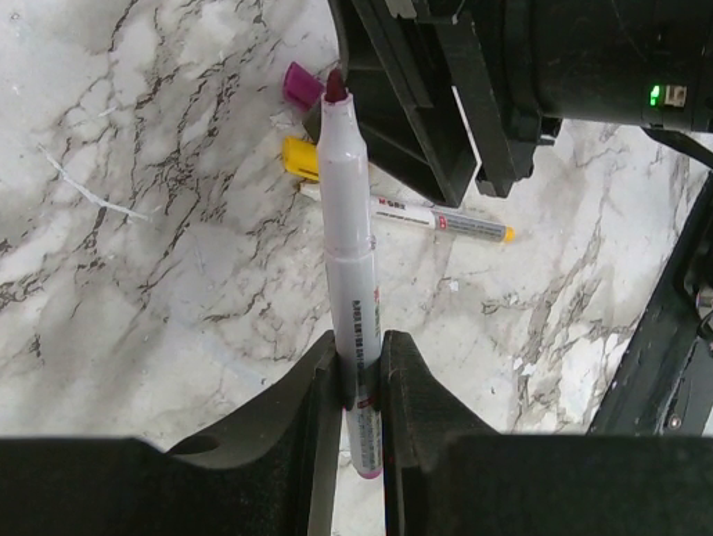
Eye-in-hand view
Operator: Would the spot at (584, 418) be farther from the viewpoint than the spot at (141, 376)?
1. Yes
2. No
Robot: 1
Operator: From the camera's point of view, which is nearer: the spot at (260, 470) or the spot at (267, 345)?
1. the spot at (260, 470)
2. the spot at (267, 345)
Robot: 1
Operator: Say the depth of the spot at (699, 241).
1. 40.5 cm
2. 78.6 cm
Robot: 1
